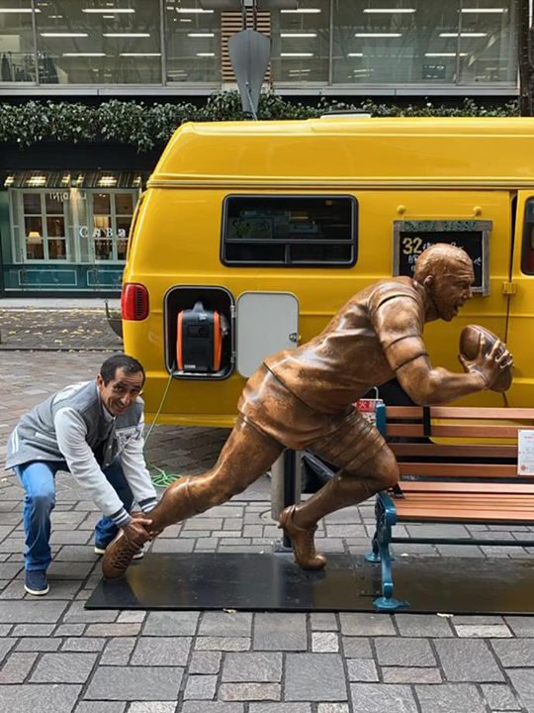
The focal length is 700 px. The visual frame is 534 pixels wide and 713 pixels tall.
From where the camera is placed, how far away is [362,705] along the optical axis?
2.75m

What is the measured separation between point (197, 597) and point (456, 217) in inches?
128

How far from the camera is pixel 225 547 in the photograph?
424cm

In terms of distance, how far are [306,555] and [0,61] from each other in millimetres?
18174

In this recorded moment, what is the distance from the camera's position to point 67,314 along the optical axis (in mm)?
16688

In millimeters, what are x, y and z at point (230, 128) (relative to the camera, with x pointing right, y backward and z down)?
(-270, -5262, -1708)

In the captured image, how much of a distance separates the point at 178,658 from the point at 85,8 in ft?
62.3

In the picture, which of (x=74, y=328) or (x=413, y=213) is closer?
(x=413, y=213)

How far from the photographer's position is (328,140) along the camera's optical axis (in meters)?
5.16

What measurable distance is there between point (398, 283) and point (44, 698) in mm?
2272

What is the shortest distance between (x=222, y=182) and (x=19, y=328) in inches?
407

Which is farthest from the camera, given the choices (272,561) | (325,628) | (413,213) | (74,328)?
(74,328)

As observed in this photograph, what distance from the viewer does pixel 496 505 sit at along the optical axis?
11.7 ft

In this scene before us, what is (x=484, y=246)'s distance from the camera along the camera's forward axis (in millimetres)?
5141

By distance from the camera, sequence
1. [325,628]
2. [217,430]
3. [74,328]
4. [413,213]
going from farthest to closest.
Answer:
1. [74,328]
2. [217,430]
3. [413,213]
4. [325,628]

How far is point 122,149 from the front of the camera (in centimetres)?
1770

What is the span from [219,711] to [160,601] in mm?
881

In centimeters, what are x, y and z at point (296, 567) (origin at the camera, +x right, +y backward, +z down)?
(16, -388, 117)

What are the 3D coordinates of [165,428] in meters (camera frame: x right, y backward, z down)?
(-1.02, -7.05, 0.72)

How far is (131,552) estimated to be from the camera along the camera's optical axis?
12.0 ft

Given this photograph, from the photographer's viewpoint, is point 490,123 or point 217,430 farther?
point 217,430

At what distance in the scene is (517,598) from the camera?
3.55m

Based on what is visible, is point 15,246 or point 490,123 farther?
point 15,246
